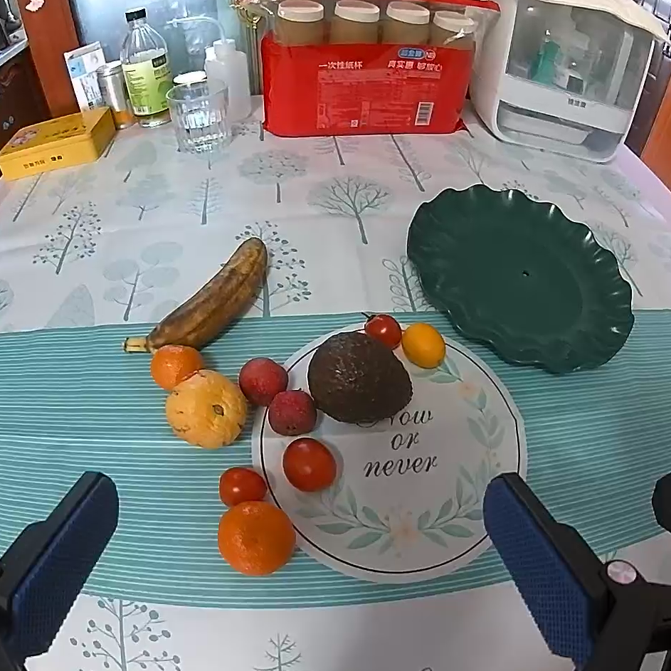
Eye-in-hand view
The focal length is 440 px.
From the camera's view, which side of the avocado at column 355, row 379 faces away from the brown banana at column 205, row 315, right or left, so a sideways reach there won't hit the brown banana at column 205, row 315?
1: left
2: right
2: right
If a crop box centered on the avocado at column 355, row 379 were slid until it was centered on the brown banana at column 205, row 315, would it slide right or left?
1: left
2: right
1: left
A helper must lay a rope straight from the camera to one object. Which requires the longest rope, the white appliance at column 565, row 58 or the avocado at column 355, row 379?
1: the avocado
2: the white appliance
2: the white appliance
